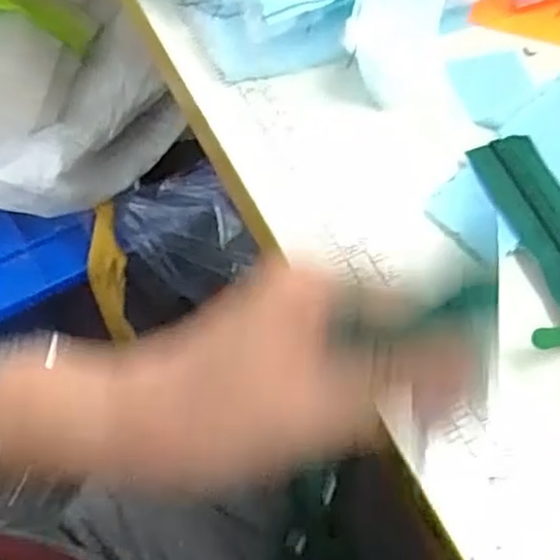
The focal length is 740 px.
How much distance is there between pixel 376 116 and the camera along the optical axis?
13.82 inches

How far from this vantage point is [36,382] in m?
0.253

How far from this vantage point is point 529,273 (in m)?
0.302

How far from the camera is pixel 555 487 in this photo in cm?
26.4

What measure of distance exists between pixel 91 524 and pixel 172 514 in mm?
43

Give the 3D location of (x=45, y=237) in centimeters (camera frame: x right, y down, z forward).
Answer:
(-20.0, -3.7, 64.8)

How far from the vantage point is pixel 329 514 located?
40.9 cm

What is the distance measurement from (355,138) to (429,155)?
36mm

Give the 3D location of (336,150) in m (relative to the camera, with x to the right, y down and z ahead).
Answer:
(0.026, -0.061, 0.345)

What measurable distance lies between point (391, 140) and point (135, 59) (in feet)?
1.067

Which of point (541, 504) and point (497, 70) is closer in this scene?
point (541, 504)

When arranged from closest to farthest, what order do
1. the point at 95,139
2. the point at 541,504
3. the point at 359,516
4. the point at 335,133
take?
the point at 541,504
the point at 335,133
the point at 359,516
the point at 95,139

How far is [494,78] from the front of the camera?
357mm

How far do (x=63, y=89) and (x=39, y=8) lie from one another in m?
0.069

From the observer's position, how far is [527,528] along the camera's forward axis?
25.7 cm

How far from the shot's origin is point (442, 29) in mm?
375

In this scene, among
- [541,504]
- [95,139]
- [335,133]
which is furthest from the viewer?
[95,139]

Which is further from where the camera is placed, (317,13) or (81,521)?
(81,521)

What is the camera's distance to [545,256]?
0.983 feet

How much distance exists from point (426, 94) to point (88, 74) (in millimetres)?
346

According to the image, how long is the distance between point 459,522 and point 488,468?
0.023 m

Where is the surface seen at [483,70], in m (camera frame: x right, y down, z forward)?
(0.102, -0.106, 0.362)
